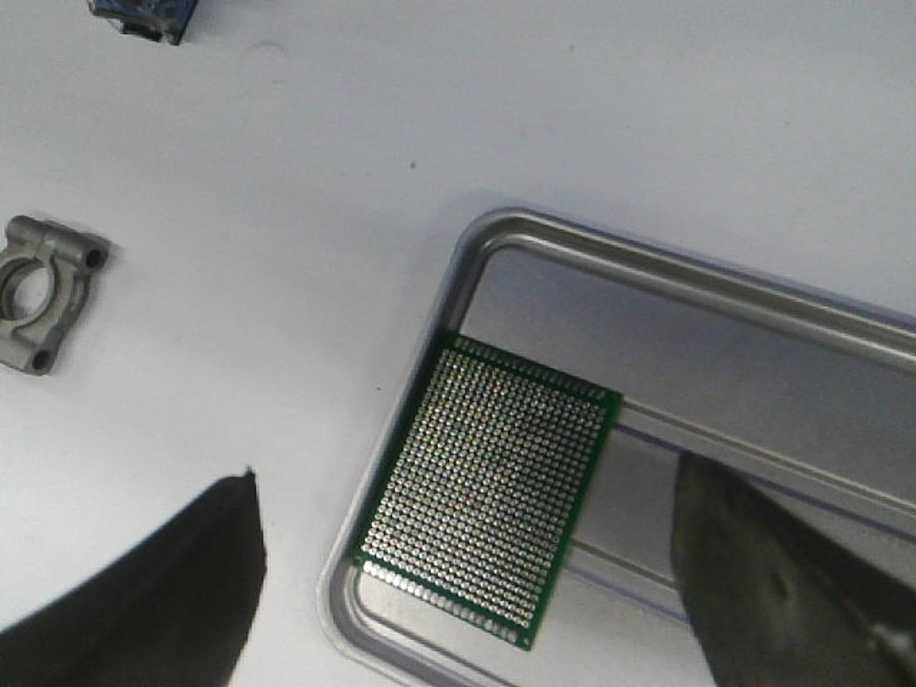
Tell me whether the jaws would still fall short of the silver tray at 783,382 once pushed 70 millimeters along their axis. yep
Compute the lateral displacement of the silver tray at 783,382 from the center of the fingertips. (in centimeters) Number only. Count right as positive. +9.5
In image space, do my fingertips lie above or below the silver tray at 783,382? below
